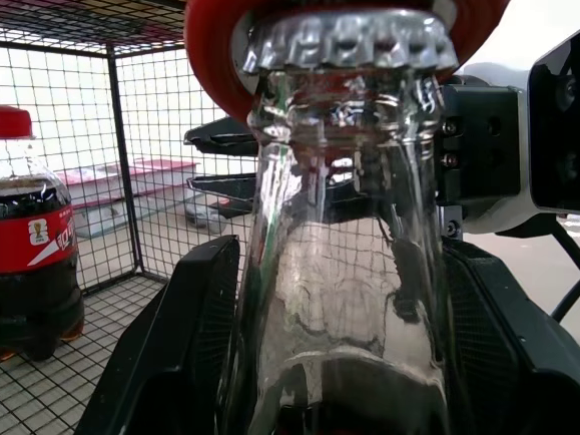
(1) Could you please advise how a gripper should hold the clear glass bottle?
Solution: Please grip it firmly but gently around the body and keep it upright, as glass can slip or break.
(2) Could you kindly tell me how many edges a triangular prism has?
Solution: Nine edges.
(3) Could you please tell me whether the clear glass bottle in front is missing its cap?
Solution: No, it has a cap.
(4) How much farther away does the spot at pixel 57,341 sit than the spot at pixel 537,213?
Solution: 0.118 m.
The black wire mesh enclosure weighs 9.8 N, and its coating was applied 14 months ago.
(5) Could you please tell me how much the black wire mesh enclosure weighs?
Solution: The black wire mesh enclosure weighs 9.8 N.
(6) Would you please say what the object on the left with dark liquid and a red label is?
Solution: It is a plastic bottle of cola.
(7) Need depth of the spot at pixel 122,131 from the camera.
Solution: 0.364 m.
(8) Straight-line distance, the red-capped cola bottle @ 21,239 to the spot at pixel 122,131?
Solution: 0.169 m.
